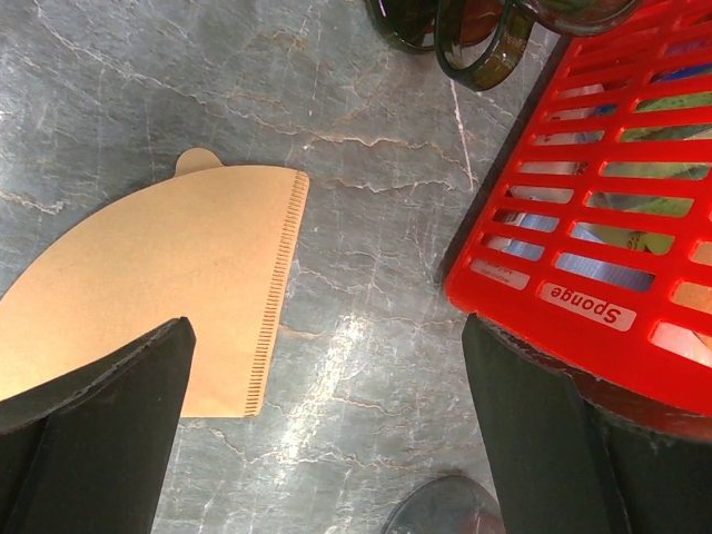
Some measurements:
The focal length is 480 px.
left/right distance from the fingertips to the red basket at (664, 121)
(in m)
0.131 m to the right
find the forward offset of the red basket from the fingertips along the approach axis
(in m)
0.081 m
